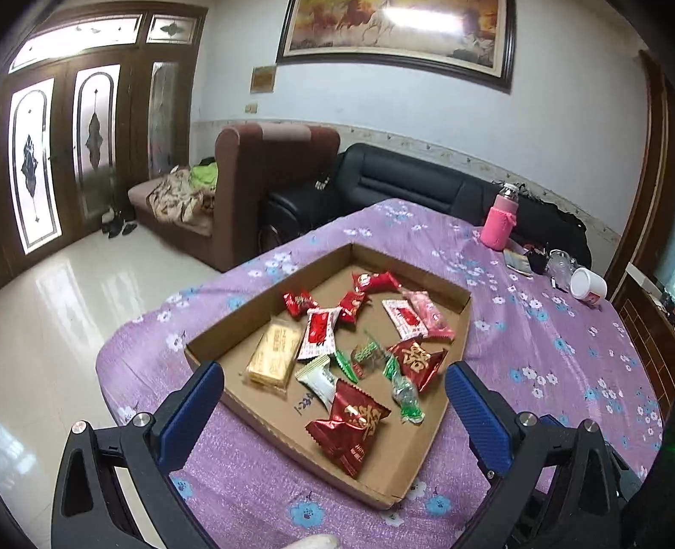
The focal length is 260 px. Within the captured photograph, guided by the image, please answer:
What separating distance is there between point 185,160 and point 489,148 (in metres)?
3.303

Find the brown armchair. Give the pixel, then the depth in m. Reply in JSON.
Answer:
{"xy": [269, 182], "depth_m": 1.430}

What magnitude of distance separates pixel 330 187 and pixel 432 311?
1.532 metres

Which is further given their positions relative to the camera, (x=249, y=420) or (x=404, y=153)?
(x=404, y=153)

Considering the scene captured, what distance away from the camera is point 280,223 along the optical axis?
1.430 metres

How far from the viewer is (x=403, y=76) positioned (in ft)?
4.785

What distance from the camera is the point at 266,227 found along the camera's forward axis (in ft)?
4.897

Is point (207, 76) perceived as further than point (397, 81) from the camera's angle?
Yes

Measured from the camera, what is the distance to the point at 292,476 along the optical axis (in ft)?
0.480

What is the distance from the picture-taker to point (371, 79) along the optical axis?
1568 mm

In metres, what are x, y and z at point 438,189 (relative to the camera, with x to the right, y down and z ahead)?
(0.629, -0.535, 1.487)

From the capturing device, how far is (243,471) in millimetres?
140

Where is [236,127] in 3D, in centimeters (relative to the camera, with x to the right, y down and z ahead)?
(-50.6, -74.5, 110.2)

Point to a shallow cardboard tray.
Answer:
[458, 335]

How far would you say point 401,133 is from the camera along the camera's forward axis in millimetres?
1677

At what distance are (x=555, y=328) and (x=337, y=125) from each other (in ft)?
6.655

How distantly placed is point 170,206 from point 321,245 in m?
1.651

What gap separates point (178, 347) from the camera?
22.1 cm
